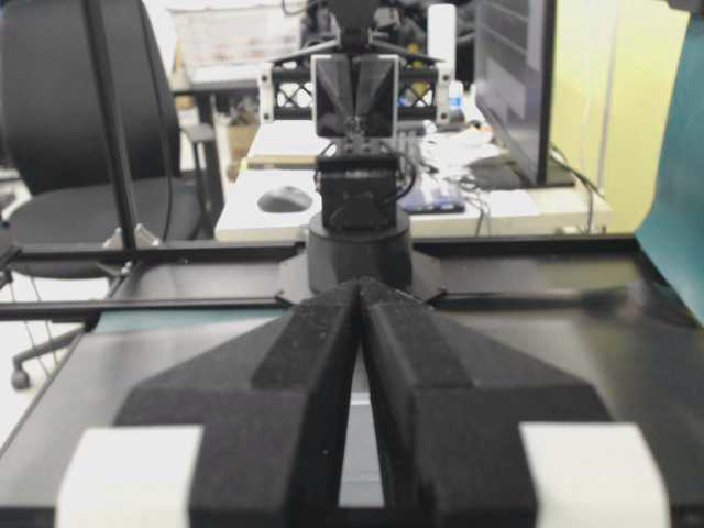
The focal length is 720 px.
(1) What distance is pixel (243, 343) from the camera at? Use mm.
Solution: I'd estimate 106 mm.
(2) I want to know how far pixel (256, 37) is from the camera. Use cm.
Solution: It's about 266.1 cm away.
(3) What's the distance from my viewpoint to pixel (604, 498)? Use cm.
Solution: Roughly 7.2 cm from the viewpoint.
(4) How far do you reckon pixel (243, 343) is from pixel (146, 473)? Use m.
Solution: Best guess: 0.030 m.
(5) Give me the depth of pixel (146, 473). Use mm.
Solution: Close to 78 mm.
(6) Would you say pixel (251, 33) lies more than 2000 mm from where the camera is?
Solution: Yes
